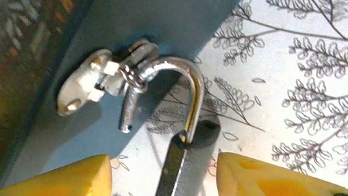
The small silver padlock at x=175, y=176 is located 0.2 inches from the end effector's fingertips.
